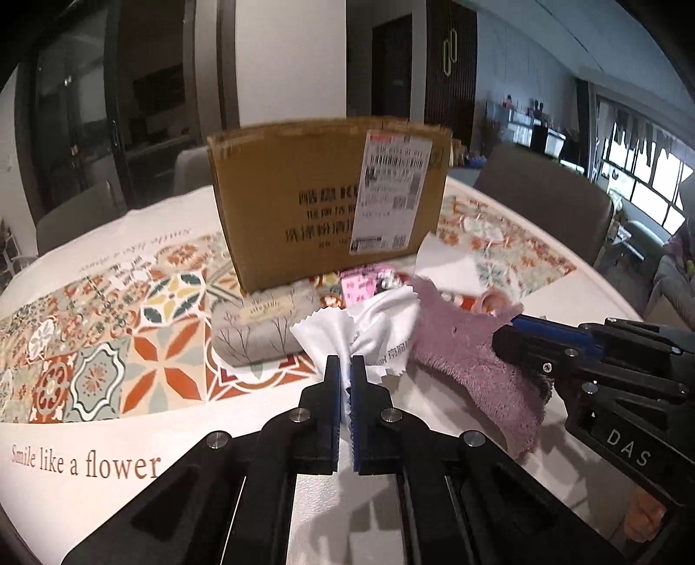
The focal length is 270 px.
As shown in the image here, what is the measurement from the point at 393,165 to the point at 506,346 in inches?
7.31

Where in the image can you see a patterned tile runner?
[109, 330]

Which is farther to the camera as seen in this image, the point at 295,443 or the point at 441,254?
the point at 441,254

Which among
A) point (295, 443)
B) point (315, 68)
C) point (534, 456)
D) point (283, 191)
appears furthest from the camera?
point (315, 68)

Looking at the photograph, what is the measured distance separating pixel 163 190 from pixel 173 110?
1092 mm

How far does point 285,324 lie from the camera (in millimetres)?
189

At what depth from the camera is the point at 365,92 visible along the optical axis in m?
2.79

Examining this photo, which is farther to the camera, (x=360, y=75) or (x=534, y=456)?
(x=360, y=75)

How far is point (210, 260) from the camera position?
31.1 cm

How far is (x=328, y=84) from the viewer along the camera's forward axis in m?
1.09

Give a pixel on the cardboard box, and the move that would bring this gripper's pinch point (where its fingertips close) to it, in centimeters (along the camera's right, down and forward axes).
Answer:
(322,204), offset (-1.9, -11.5, 9.5)

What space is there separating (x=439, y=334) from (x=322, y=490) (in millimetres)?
123

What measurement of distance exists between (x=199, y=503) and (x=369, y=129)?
0.815ft

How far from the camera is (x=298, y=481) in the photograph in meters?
0.13

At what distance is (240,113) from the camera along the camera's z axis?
1.05 m

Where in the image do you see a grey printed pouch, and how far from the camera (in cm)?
(261, 326), 18.7 cm

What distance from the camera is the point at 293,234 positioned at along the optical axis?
0.23 meters

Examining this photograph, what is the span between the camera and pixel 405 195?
0.25 meters

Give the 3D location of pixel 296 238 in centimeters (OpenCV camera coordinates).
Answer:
(-4.4, -5.3, 23.9)

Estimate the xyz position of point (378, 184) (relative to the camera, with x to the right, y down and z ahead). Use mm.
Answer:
(32, -104, 233)

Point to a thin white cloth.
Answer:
[374,322]
